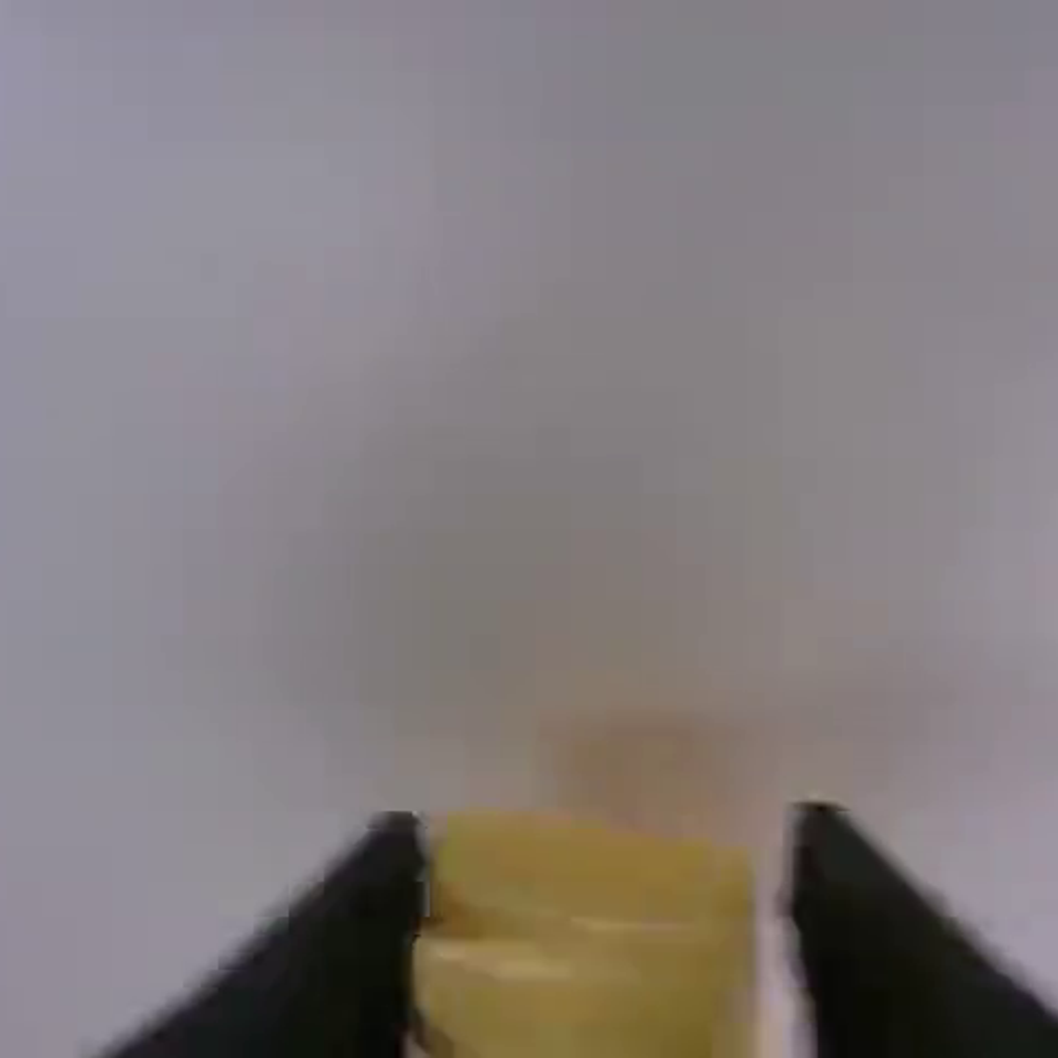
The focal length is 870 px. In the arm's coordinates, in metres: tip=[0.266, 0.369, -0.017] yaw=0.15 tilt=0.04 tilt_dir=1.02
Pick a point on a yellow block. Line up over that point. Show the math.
Yellow block: pixel (589, 951)
Where the gripper would land: (611, 753)
Gap right in the picture ≈ -0.002 m
Gap up in the picture ≈ -0.009 m
Picture right, in the arm's axes = (cos(yaw), sin(yaw)) = (cos(0.15), sin(0.15)) = (0.989, 0.149)
Picture up, in the arm's axes = (-sin(yaw), cos(yaw)) = (-0.149, 0.989)
Move = gap right × picture right + gap up × picture up = -0.002 × (0.989, 0.149) + (-0.009) × (-0.149, 0.989) = (-0.001, -0.009) m
New position = tip + move = (0.266, 0.369) + (-0.001, -0.009) = (0.265, 0.360) m
Distance to move = √((-0.001)² + (-0.009)²) = 0.009 m
Lined up to begin with (within 0.02 m)? 0.009 < 0.02, so yes
